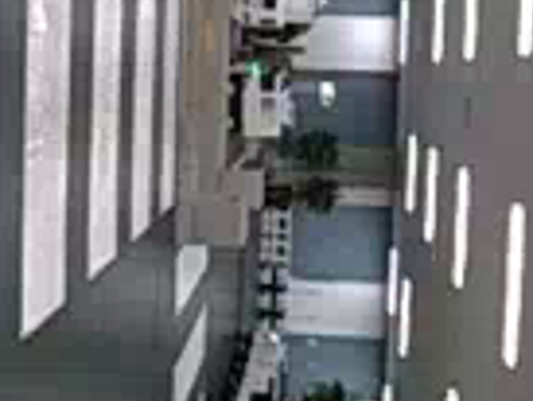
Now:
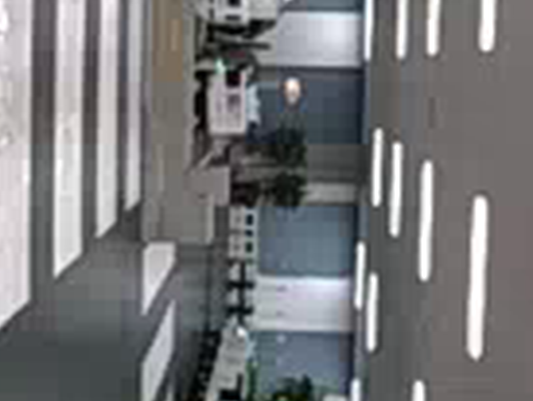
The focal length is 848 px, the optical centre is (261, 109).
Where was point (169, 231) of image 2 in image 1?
[202, 234]
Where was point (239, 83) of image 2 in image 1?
[273, 86]
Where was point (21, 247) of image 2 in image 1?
[56, 250]
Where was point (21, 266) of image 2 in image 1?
[56, 269]
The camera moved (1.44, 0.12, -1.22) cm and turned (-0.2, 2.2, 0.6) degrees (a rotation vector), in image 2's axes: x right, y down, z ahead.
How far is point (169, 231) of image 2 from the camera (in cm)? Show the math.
Same point in image 1: (202, 234)
Lens distortion: small
With the camera's turn undone = (202, 234) rotated by (0.2, -2.2, -0.6) degrees = (171, 232)
Parallax in x = 171 - 169 = 2 px, too small to triangulate
Depth ≈ 684.6 cm
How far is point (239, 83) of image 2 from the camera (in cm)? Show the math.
Same point in image 1: (273, 86)
Lens distortion: small
With the camera's turn undone = (273, 86) rotated by (0.2, -2.2, -0.6) degrees = (240, 83)
Parallax in x = 240 - 239 = 1 px, too small to triangulate
Depth ≈ 963.1 cm
